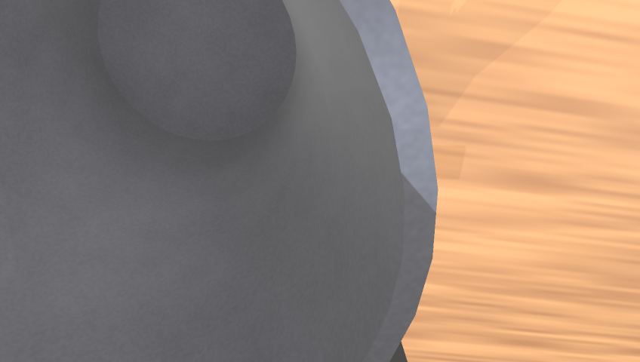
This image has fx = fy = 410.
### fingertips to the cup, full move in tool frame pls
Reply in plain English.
It needs 1.7 inches left, 1.3 inches up and 1.0 inches forward.

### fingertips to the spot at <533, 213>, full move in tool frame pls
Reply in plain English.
It needs 2.8 inches right, 0.2 inches up and 2.3 inches forward.

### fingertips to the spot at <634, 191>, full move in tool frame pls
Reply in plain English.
It needs 4.2 inches right, 0.6 inches up and 2.4 inches forward.

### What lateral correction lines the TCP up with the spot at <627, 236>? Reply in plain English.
Approximately 4.4 inches right.

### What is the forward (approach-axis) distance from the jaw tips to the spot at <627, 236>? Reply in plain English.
Estimated 2.4 inches.

